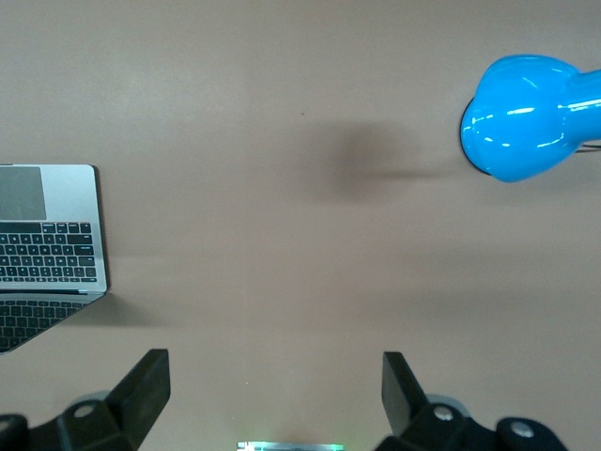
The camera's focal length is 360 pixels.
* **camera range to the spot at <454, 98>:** 54.7cm
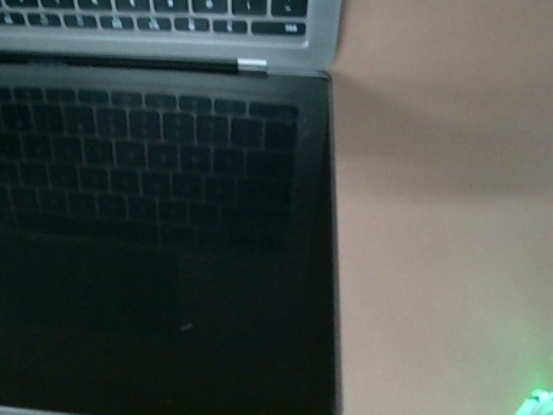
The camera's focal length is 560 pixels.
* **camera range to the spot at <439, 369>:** 46.9cm
